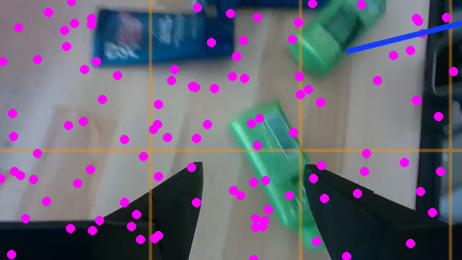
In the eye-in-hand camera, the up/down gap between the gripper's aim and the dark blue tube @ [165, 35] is 6.3 cm up.
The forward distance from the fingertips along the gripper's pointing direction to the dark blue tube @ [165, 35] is 7.3 cm.
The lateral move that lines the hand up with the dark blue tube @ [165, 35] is 5.6 cm to the left.
